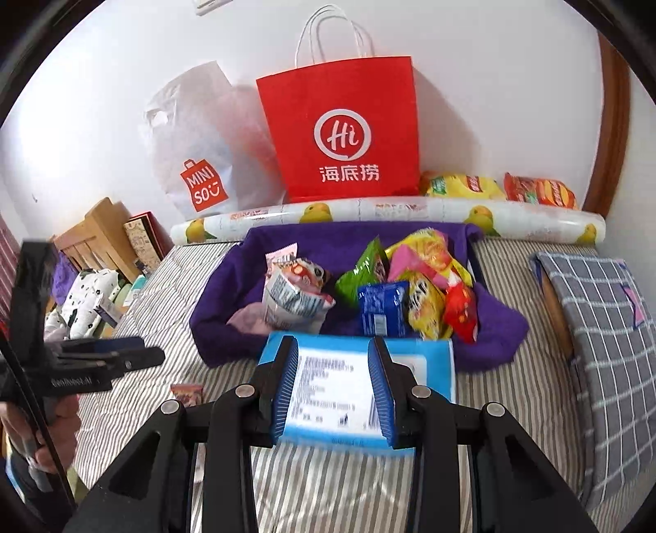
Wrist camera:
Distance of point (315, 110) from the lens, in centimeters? 30.4 cm
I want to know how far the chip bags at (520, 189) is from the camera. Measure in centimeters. 35.6 cm
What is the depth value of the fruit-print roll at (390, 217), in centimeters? 35.0 cm
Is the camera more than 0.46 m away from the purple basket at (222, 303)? no
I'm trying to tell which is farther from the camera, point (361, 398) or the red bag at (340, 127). the red bag at (340, 127)
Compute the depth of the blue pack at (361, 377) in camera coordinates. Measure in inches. 6.8 in
